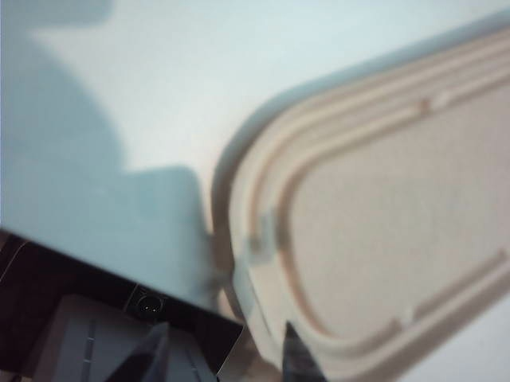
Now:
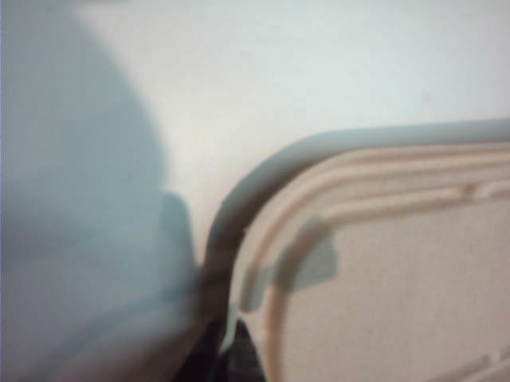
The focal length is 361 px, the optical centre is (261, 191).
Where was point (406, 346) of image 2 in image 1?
[458, 224]
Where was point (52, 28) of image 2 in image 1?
out of view
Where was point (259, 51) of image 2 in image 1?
out of view
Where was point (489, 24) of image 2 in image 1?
out of view
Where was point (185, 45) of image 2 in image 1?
out of view
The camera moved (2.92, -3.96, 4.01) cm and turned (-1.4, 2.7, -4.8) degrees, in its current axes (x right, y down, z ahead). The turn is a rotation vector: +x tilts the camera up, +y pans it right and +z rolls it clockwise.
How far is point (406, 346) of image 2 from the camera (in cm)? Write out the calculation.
Same point in image 1: (458, 224)
Lens distortion: small
Corrected for the turn = (458, 224) rotated by (1.4, -2.7, 4.8) degrees = (433, 230)
Shift in y = 230 - 346 = -116 px
Pixels from centre = 230 - 191 = 39 px
Depth = (focal length × move down - pixels from centre × move ahead) / shift = (361 × (-3.96) - 39 × 4.01) / (-116) = (-1429.56 - 156.39) / (-116) = -1585.95 / (-116) = 13.7 cm
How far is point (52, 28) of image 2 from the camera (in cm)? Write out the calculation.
Same point in image 1: out of view, so can't triangulate
Depth ≈ 7.5 cm
